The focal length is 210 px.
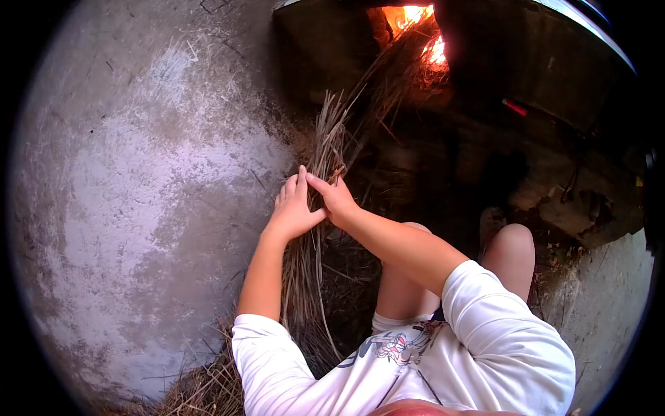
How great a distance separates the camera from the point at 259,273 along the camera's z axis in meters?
0.328

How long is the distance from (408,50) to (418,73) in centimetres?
7.9

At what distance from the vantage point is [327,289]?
883 millimetres

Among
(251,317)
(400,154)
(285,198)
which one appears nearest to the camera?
(251,317)

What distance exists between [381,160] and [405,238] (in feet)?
2.080

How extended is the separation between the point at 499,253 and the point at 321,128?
1.380 ft

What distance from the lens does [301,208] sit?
1.234ft

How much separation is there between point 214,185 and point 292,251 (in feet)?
1.241

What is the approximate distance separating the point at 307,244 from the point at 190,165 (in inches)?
16.89

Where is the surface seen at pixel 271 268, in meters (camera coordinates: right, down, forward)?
(-0.110, 0.111, 0.336)

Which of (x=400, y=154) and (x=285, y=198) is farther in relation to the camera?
(x=400, y=154)

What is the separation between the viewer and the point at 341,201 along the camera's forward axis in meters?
0.379

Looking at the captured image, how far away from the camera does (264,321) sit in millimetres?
301

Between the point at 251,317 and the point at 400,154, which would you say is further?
the point at 400,154

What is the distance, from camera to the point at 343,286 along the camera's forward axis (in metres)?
0.838

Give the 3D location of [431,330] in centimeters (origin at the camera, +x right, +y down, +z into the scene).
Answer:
(16.7, 22.4, 29.8)

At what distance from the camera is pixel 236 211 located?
2.330ft

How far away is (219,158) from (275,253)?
42.6cm

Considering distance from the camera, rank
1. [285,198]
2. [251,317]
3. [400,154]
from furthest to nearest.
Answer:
[400,154] → [285,198] → [251,317]

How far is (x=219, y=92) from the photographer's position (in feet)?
1.602

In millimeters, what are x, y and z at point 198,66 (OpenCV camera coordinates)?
(-378, -372, 396)

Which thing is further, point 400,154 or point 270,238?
point 400,154

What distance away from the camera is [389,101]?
1.751 feet
